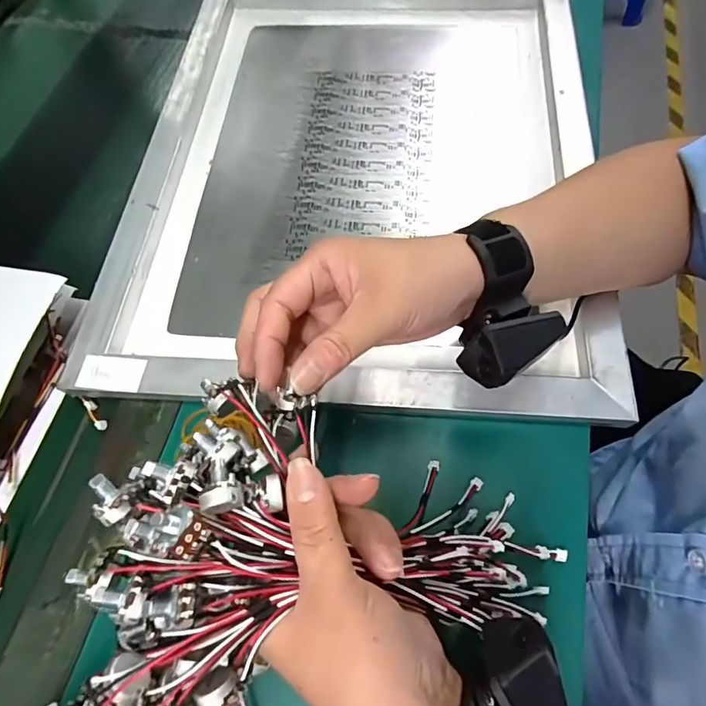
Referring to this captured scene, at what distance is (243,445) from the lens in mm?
217

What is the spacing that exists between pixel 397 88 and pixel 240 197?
0.207 metres

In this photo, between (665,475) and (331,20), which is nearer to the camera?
(665,475)

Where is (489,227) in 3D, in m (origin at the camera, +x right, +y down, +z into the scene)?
(0.078, -0.071, 0.252)

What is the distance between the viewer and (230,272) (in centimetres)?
40.5

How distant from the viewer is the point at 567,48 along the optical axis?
0.422 meters

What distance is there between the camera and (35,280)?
0.370 meters

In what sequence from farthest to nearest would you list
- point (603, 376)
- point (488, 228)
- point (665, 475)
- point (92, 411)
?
point (92, 411), point (603, 376), point (665, 475), point (488, 228)

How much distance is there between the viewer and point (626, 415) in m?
0.306

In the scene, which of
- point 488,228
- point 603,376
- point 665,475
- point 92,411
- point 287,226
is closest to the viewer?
point 488,228

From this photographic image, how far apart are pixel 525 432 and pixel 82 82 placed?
0.743 meters

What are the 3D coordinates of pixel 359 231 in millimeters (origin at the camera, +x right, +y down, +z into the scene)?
(7, -110, 411)

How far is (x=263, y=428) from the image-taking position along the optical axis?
216 millimetres

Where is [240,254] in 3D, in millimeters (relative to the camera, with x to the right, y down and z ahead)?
(-98, -88, 411)

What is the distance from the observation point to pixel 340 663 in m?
0.185

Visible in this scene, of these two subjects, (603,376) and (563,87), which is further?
(563,87)

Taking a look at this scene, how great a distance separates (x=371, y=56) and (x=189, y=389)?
0.404 m

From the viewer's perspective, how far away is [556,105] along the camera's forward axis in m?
0.435

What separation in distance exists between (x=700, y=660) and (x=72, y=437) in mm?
415

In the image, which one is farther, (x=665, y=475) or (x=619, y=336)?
(x=619, y=336)

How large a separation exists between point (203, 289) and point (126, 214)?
0.344ft

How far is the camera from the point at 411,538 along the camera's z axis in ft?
0.822

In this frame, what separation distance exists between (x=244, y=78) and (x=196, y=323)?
0.293 metres
